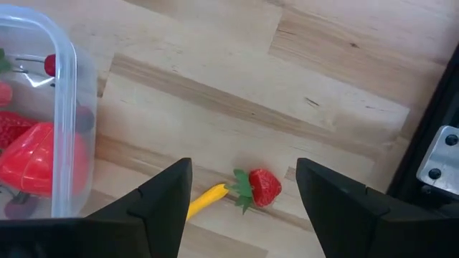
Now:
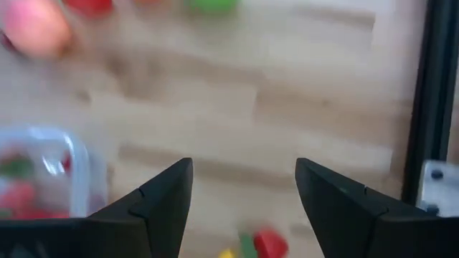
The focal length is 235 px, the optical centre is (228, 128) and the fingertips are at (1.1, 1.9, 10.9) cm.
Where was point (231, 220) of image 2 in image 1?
[228, 156]
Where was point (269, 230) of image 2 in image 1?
[265, 170]
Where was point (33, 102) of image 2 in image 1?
out of view
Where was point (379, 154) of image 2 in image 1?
[395, 112]
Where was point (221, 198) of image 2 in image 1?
[221, 132]
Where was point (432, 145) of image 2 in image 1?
[454, 113]
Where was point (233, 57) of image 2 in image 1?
out of view
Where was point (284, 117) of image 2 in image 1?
[302, 55]
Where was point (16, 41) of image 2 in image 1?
out of view
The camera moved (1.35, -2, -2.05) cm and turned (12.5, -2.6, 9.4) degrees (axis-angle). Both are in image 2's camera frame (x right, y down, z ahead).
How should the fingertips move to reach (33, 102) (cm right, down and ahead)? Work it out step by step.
Match in image 1: out of view, so can't triangulate
Depth by eye ≈ 25.2 cm
Right of the camera ≈ -21.3 cm
Down from the camera ≈ -2.9 cm
Offset = (right, down, depth) - fingertips = (-21.3, -2.9, 25.2) - (1.1, 1.9, 10.9) = (-22.4, -4.8, 14.3) cm
Between the fingers? no
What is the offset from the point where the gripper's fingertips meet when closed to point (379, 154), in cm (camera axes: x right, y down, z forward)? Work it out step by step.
Match in image 1: (395, 112)
Lens distortion: small
Corrected for the turn = (395, 112) rotated by (-12.5, 2.6, -9.4) degrees = (410, 135)
Parallax in x = 410 - 379 = 31 px
Pixels from centre = 410 - 228 = 182 px
Depth = (focal length · move right - pixels from centre · move ahead) / parallax = (235 · 1.35 - 182 · (-2.05)) / 31 = (317.25 - (-373.1)) / 31 = 690.35 / 31 = 22.3 cm
Right of the camera ≈ 14.6 cm
Down from the camera ≈ 2.5 cm
Offset = (right, down, depth) - fingertips = (14.6, 2.5, 22.3) - (1.1, 1.9, 10.9) = (13.5, 0.6, 11.4) cm
Between the fingers? no
